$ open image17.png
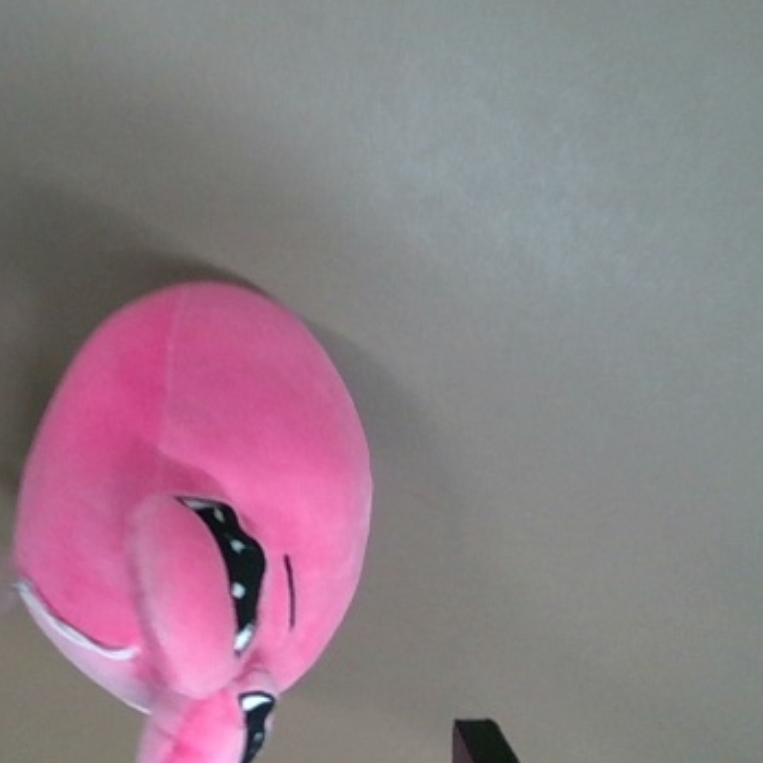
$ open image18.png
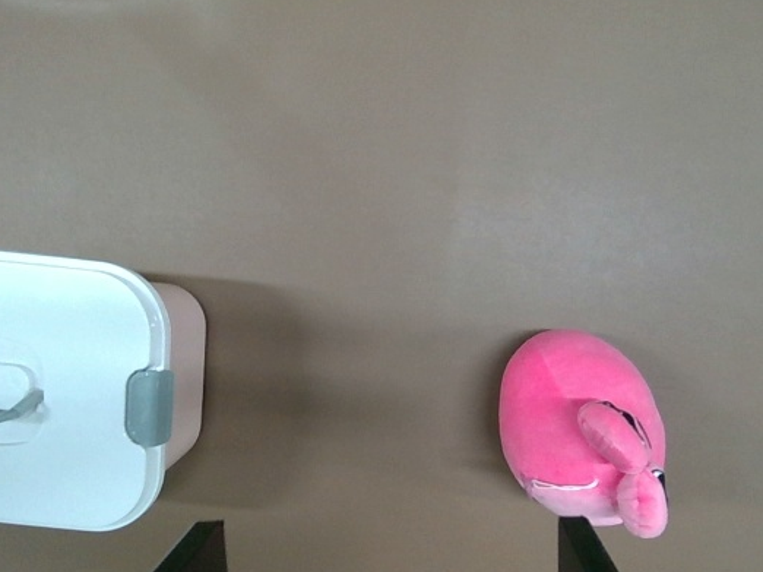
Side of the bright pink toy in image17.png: left.
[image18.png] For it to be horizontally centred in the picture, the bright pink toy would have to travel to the left.
